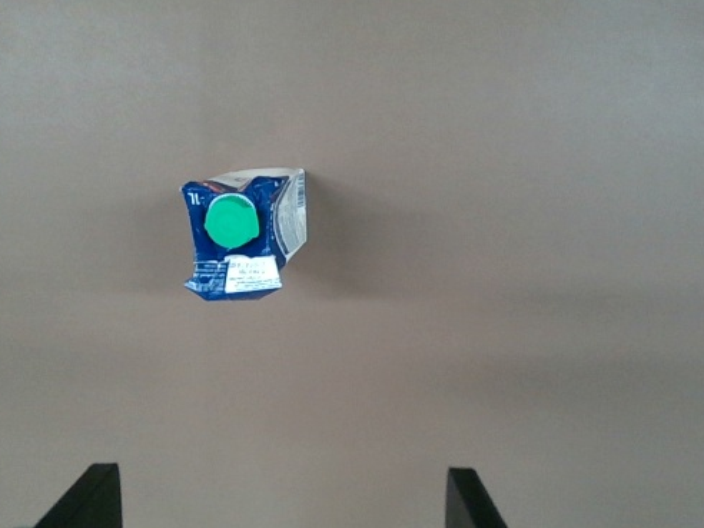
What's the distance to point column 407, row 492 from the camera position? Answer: 60.4 centimetres
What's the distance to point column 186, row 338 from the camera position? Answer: 56.4 centimetres
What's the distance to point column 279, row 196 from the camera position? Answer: 38.4 centimetres
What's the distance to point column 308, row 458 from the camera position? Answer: 59.4 centimetres
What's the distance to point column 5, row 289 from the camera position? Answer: 55.1 centimetres
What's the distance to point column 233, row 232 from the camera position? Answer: 34.2 centimetres
